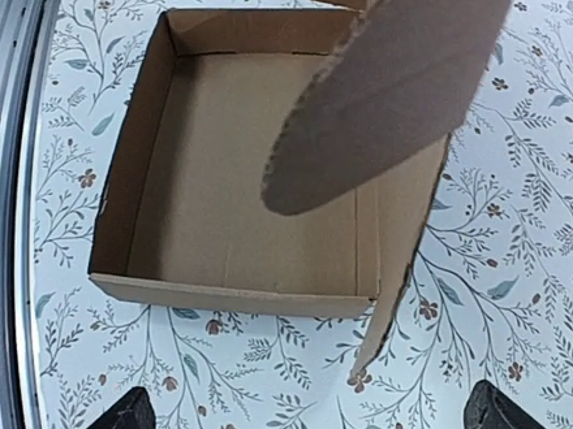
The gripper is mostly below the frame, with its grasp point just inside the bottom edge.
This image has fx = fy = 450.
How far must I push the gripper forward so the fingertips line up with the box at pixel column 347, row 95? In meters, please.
0.042 m

